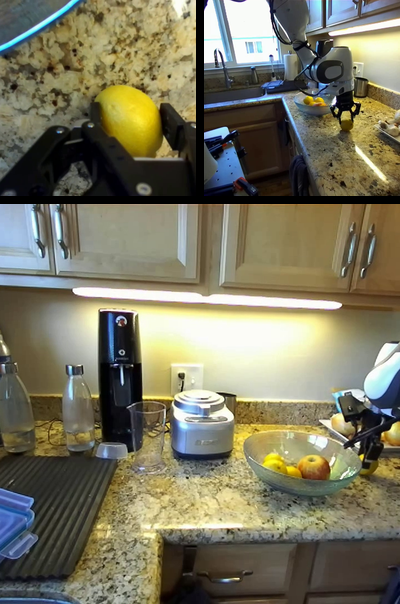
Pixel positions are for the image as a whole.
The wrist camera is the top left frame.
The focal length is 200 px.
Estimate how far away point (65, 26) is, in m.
0.17
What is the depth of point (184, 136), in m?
0.12
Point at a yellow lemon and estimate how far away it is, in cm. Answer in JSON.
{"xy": [134, 127], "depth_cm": 14.7}
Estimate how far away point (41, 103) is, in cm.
19.3
